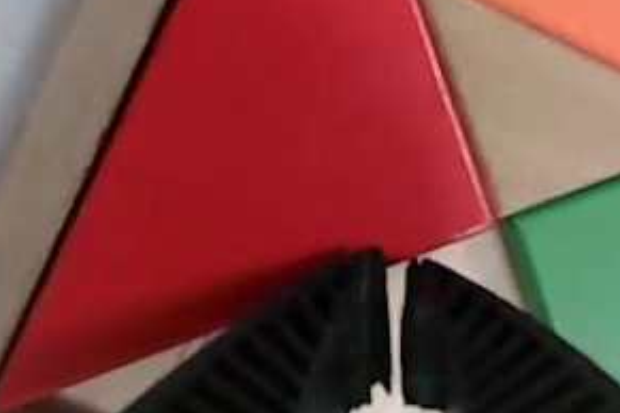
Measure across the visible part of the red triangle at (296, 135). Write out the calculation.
Physical span ≈ 4.9 cm
Endpoints: (144, 63), (487, 225)
Apparent span = √((487 - 144)² + (225 - 63)²) = 379 px
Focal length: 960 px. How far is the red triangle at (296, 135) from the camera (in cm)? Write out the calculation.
Distance = focal length · physical span / apparent span = 960 · 4.9 / 379 = 12.4 cm
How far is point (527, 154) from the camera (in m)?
0.126
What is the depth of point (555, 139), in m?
0.126
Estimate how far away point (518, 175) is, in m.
0.126
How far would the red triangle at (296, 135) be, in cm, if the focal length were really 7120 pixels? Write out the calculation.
Distance = focal length · physical span / apparent span = 7120 · 4.9 / 379 = 92.1 cm
